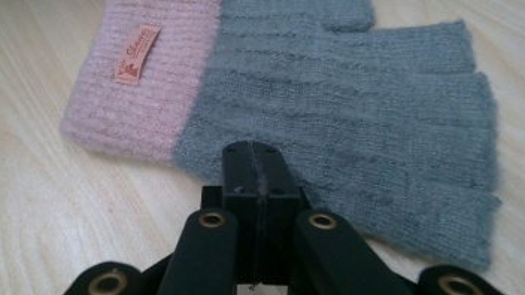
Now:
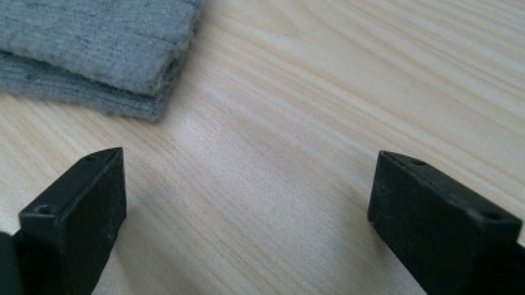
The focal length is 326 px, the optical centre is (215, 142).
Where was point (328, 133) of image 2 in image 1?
out of view
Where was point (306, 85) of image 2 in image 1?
out of view
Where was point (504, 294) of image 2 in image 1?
on the gripper
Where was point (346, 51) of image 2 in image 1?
out of view
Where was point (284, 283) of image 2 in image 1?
out of view
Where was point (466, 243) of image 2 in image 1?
on the gripper
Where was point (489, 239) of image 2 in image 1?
on the gripper
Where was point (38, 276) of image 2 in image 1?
on the gripper
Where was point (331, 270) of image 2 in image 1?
out of view
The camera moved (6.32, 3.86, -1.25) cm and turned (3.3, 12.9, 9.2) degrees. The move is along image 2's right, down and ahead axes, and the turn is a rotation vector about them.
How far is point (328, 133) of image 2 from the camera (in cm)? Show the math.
Same point in image 1: out of view, so can't triangulate
Estimated depth ≈ 11.9 cm
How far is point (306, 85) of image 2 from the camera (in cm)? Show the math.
Same point in image 1: out of view, so can't triangulate
Estimated depth ≈ 12.9 cm
